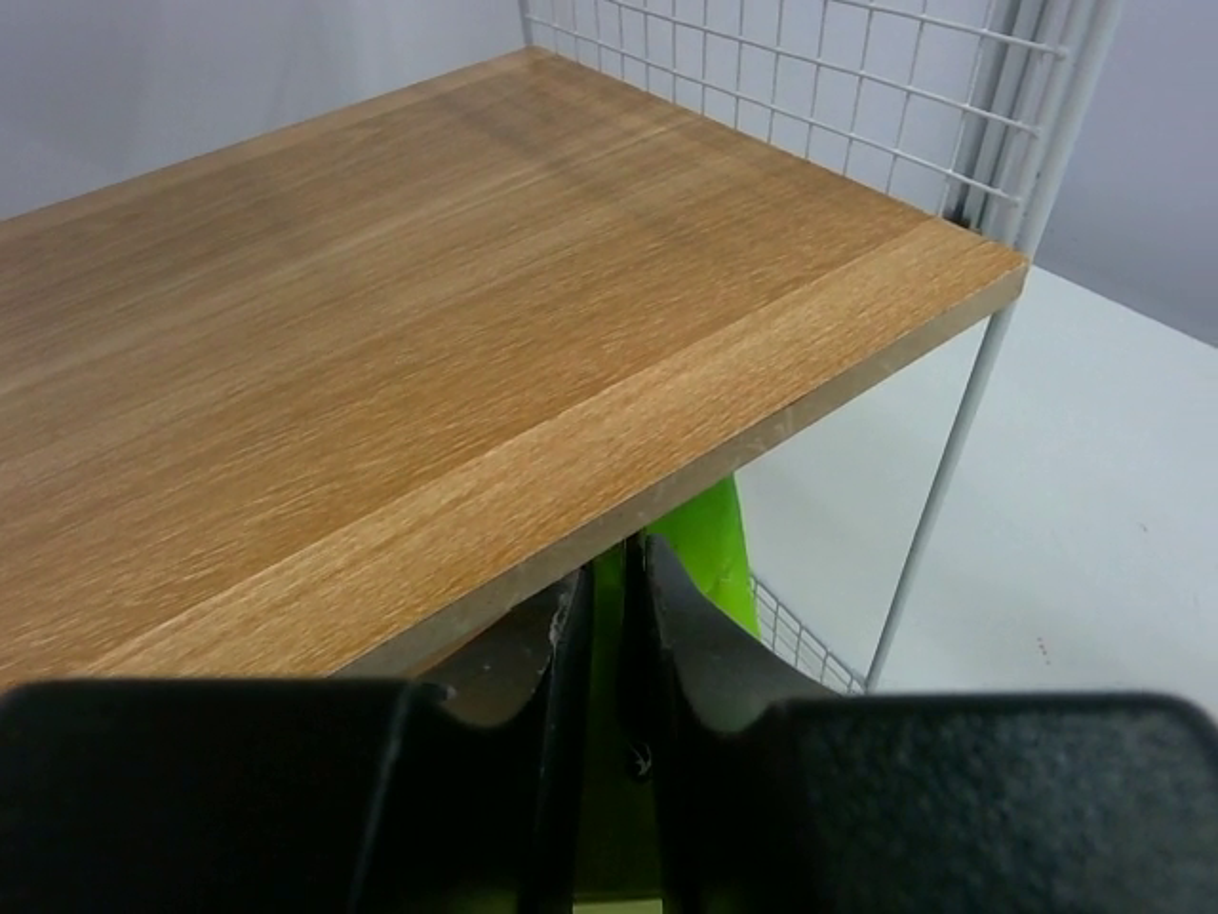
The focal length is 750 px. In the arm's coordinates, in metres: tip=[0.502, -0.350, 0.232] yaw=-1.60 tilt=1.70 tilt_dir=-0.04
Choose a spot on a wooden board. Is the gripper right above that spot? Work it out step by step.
Wooden board: pixel (349, 372)
Where the gripper would land: (612, 553)
Error right in the picture ≈ -0.045 m
Error up in the picture ≈ 0.014 m
Picture right, in the arm's axes = (cos(yaw), sin(yaw)) = (cos(-1.60), sin(-1.60)) = (-0.029, -1.000)
Picture up, in the arm's axes = (-sin(yaw), cos(yaw)) = (1.000, -0.029)
Move = error right × picture right + error up × picture up = -0.045 × (-0.029, -1.000) + 0.014 × (1.000, -0.029) = (0.015, 0.045) m
New position = tip + move = (0.502, -0.350) + (0.015, 0.045) = (0.517, -0.305) m
Distance to move = √(0.015² + 0.045²) = 0.047 m
Lined up (within 0.02 m)? 0.047 ≥ 0.02, so no
